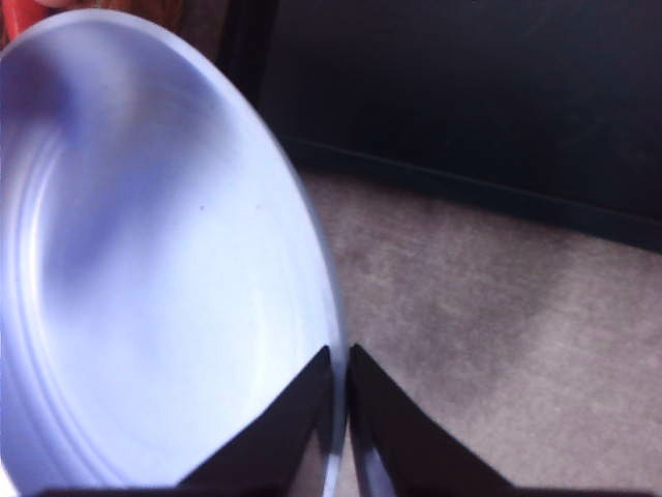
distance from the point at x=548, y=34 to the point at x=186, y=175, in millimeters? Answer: Roughly 147 millimeters in a straight line.
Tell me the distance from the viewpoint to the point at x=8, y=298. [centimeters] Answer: Close to 18.8 centimeters.
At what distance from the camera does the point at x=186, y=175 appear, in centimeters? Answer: 14.7 centimeters.
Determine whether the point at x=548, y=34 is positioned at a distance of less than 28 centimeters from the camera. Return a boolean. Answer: True
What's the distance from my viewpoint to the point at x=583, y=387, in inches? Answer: 7.0 inches from the camera.
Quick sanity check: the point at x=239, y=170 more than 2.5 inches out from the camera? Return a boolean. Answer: True
